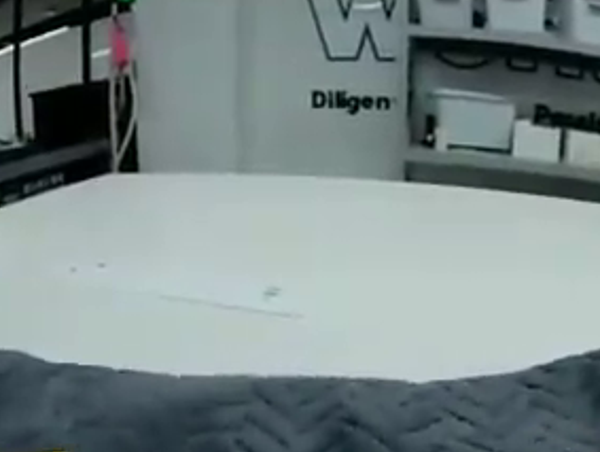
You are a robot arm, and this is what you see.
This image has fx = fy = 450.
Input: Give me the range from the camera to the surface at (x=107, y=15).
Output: 132.1 inches
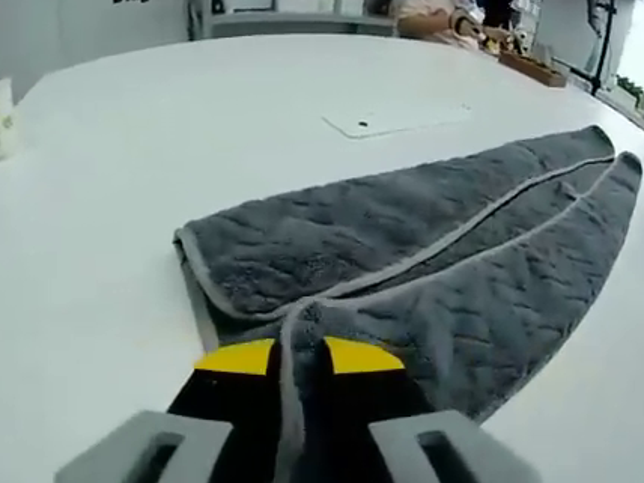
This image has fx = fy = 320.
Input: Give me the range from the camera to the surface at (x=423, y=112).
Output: 15.4 inches
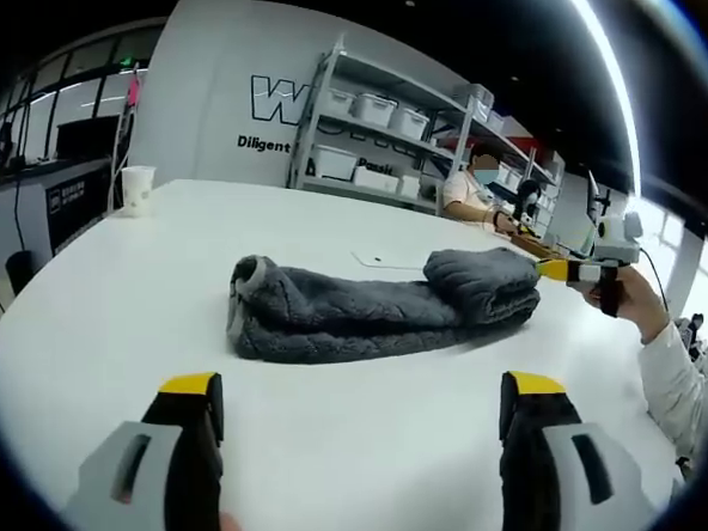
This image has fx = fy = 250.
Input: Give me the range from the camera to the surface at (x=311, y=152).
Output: 85.4 inches
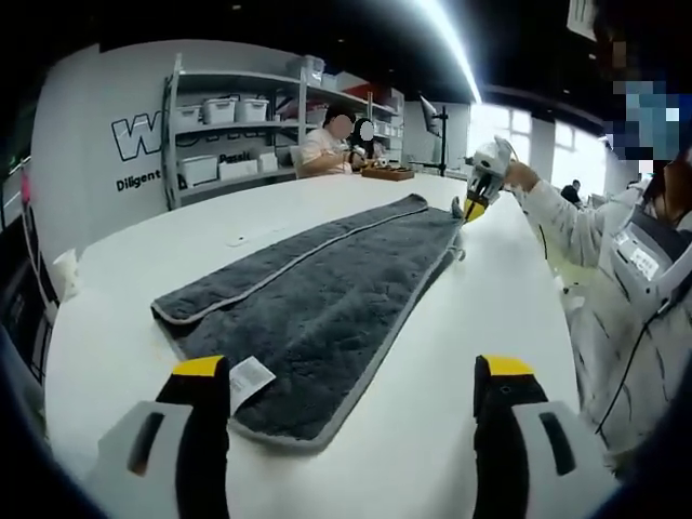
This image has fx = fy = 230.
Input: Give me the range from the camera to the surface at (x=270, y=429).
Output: 4.7 inches
